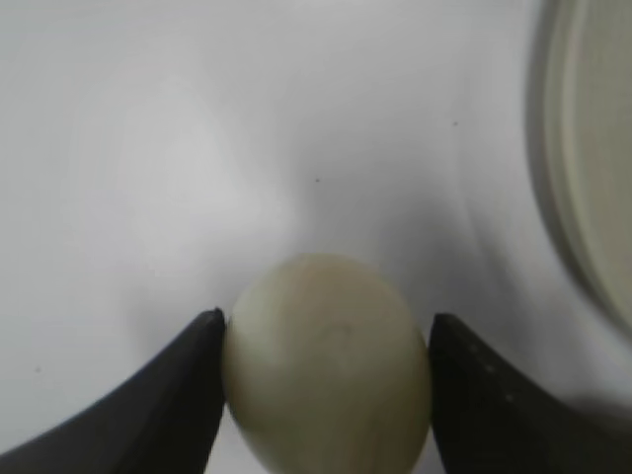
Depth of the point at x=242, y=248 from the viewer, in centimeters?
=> It's 16.8 centimeters away.
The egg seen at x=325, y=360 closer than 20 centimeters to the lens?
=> yes
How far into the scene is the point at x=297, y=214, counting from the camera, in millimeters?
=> The camera is 168 millimeters from the point at x=297, y=214.
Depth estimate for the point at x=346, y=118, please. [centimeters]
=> Looks like 16.4 centimeters.
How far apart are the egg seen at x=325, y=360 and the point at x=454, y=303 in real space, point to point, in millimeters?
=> Estimated: 96 millimeters.
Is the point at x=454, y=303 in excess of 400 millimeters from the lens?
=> no
